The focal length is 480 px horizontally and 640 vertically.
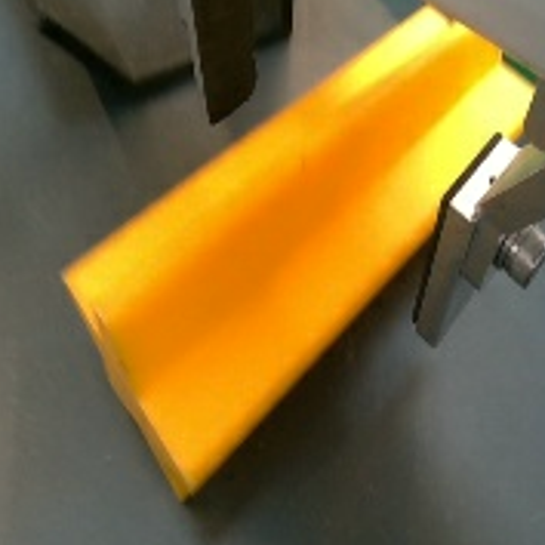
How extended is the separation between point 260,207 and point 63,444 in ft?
0.26

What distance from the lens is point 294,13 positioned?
0.24 metres

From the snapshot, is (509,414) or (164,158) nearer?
(509,414)

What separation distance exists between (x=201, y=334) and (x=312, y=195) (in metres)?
0.04

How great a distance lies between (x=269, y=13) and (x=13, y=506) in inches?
7.02

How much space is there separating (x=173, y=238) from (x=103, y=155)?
0.10 m

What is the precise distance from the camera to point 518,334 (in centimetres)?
15.9

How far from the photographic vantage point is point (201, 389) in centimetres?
10.8

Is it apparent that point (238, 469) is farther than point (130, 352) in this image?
Yes

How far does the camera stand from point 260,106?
205mm

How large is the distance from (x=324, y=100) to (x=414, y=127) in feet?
0.10

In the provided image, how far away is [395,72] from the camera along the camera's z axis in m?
0.14

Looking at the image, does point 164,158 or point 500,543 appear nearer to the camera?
point 500,543

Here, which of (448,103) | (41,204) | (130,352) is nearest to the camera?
(130,352)

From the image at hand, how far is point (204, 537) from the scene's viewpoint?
0.13 metres

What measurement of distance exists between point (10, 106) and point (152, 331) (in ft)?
0.45

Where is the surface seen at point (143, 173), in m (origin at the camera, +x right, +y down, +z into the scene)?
(-0.049, -0.028, 0.185)

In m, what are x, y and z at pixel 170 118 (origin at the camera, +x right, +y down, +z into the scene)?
(-0.041, -0.047, 0.200)

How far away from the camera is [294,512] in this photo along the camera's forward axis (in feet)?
0.43

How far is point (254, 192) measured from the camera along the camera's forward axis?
4.42 inches

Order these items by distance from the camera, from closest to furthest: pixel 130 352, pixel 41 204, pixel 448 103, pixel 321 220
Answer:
pixel 130 352 → pixel 321 220 → pixel 448 103 → pixel 41 204

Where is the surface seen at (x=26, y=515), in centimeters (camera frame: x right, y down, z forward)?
(-6.5, 4.8, 12.9)

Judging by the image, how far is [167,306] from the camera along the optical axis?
10.5 centimetres
